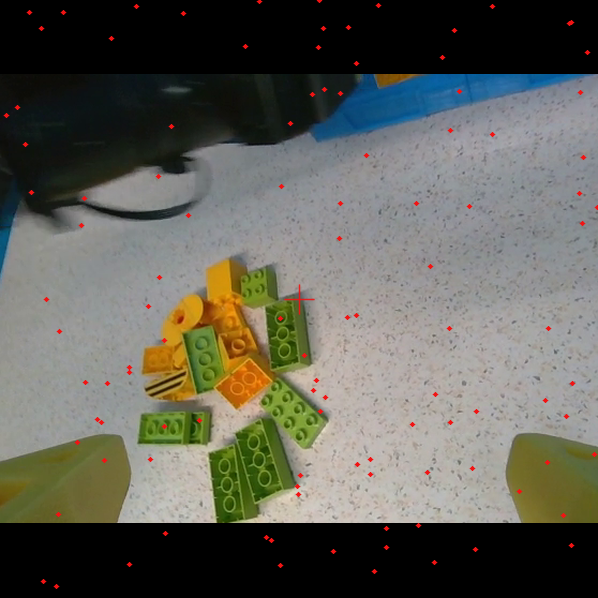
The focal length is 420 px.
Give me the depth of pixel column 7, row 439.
24 in
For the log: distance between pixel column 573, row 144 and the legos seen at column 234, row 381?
14 in
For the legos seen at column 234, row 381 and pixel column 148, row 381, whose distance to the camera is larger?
pixel column 148, row 381
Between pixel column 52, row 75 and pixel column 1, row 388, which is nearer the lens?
pixel column 52, row 75
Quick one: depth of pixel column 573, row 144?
13 in
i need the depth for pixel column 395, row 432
13 in
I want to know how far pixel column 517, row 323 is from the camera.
12 in
